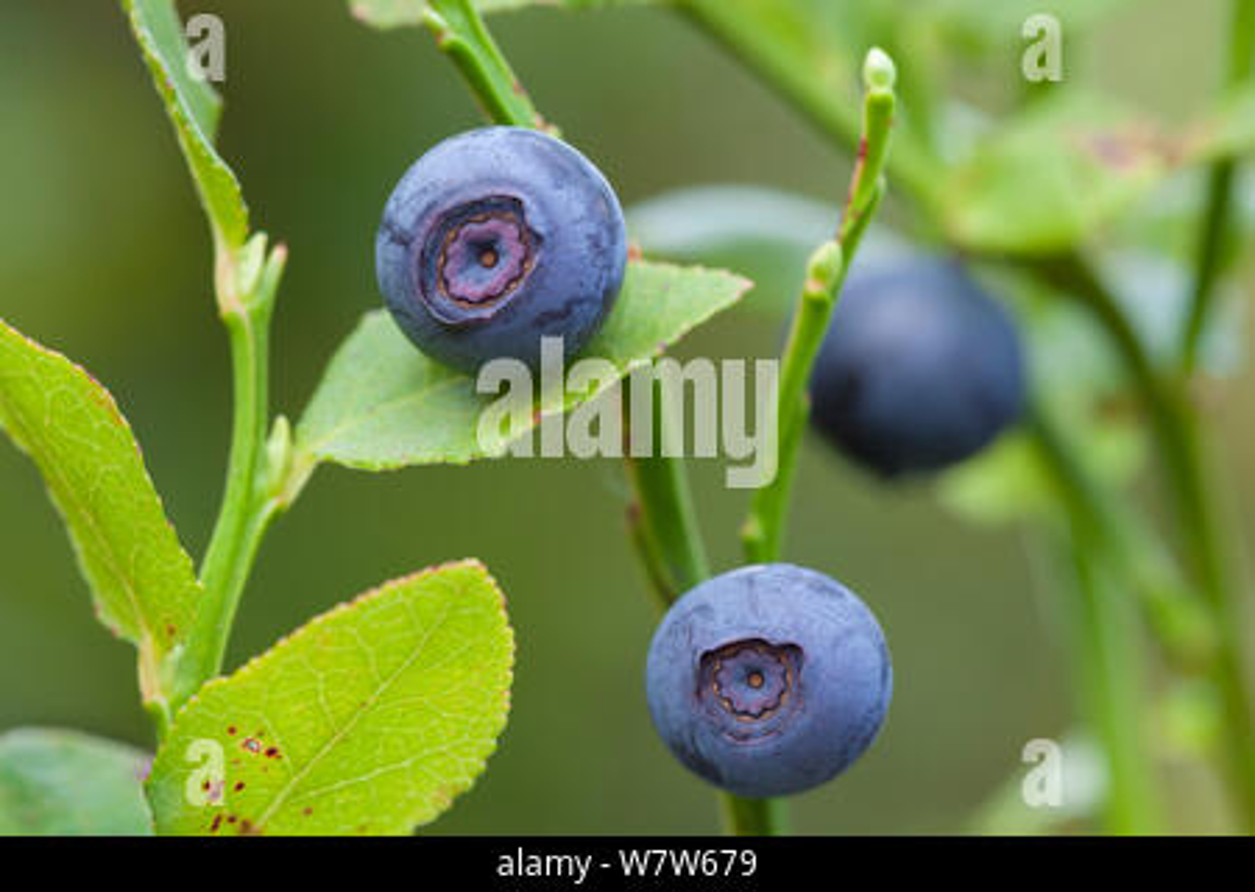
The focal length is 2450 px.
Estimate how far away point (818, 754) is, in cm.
8.0
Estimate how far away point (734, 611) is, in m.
0.078
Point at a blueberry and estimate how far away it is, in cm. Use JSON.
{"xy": [500, 249], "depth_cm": 8.0}
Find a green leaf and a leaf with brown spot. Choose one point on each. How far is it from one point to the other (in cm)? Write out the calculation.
Green leaf: pixel (447, 402), depth ≈ 8.2 cm
Leaf with brown spot: pixel (352, 714), depth ≈ 7.6 cm
Offset in the image plane ≈ 1.0 cm
Depth offset = 8.2 - 7.6 = 0.6 cm
Distance = sqrt(offset in the image plane^2 + depth offset^2) = sqrt(1.0^2 + 0.6^2) = 1.2 cm
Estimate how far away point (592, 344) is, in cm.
8.1
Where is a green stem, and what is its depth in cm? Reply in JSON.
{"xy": [821, 308], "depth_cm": 7.9}
